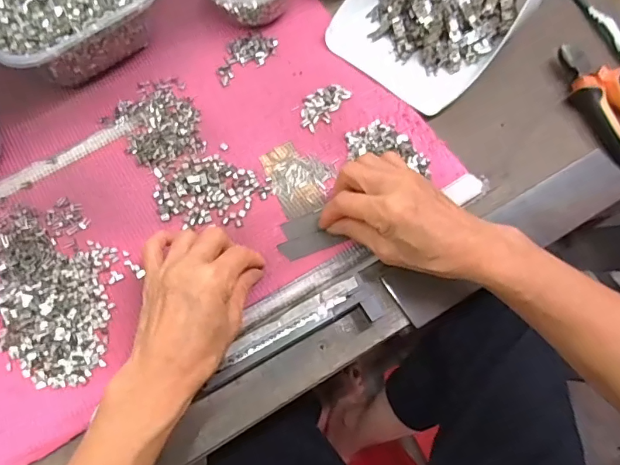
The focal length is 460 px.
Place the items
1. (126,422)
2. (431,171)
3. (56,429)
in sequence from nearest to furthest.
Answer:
(126,422) → (56,429) → (431,171)

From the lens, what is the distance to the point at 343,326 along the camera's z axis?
0.391m

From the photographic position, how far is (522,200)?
43.9 cm

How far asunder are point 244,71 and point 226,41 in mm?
44

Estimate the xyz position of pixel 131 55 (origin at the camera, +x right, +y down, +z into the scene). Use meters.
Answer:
(-0.187, -0.186, 0.456)

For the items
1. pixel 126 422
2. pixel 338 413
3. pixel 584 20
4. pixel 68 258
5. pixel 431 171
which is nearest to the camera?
pixel 126 422

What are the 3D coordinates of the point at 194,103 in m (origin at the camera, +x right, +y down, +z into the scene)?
(-0.116, -0.129, 0.441)

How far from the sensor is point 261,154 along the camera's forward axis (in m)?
0.428

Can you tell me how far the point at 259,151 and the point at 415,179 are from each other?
0.152m

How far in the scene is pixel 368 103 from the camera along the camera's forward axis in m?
0.457

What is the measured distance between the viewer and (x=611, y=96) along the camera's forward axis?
0.472 m

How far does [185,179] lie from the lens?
40.8 cm

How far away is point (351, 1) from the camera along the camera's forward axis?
0.479 meters

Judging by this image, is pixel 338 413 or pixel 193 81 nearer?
pixel 193 81

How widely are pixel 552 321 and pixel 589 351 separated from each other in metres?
0.029

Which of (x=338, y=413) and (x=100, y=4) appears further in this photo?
(x=338, y=413)

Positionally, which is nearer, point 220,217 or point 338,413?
point 220,217

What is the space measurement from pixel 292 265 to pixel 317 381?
0.096 metres

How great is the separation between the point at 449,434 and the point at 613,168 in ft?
1.136

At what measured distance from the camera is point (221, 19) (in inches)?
18.81

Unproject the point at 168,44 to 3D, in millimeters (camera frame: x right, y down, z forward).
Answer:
(-150, -200, 465)

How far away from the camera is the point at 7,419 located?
1.097 feet

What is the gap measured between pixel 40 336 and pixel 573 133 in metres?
0.520
